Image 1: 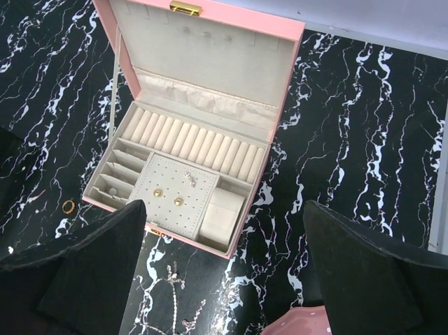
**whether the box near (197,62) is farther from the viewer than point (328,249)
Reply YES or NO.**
YES

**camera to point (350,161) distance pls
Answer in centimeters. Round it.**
46 centimeters

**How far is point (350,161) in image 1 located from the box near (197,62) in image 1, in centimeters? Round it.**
30 centimeters

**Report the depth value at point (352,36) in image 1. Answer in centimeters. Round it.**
54 centimeters

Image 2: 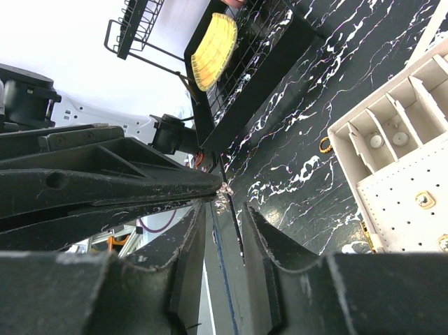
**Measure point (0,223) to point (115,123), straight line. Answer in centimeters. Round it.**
44 centimeters

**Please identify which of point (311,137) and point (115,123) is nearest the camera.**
Point (311,137)

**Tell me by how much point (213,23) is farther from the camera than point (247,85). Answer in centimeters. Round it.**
23 centimeters

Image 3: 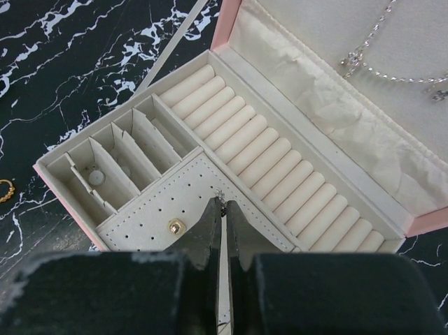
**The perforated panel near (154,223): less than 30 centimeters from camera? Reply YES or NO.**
YES

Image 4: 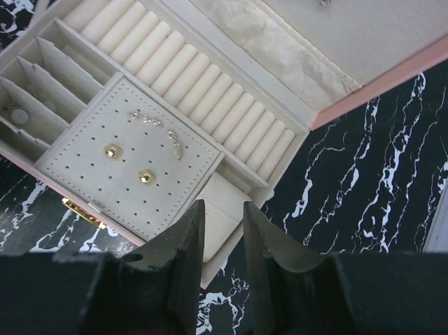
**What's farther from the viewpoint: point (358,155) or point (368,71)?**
Point (358,155)

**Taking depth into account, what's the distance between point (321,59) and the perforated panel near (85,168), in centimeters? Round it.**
20 centimeters

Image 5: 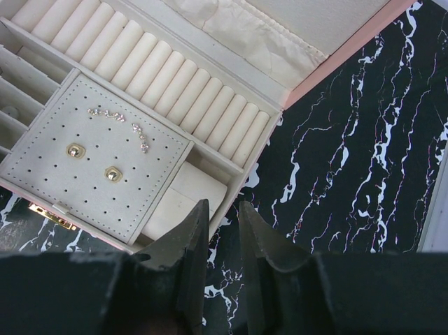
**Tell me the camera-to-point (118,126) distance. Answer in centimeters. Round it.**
22 centimeters

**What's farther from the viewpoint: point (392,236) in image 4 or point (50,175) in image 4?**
Point (392,236) in image 4

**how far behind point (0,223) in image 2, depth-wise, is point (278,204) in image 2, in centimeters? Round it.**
30 centimeters

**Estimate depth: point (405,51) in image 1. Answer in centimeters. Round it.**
52 centimeters

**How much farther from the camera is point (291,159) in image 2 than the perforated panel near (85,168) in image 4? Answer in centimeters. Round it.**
22 centimeters

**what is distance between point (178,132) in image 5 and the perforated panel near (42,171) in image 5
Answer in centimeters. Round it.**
11 centimeters

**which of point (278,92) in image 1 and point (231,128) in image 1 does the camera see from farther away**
Point (231,128) in image 1

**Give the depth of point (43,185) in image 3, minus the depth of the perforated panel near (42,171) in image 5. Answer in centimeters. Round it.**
7 centimeters

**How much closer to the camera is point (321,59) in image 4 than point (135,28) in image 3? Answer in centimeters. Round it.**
13 centimeters

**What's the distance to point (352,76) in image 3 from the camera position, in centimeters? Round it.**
19 centimeters

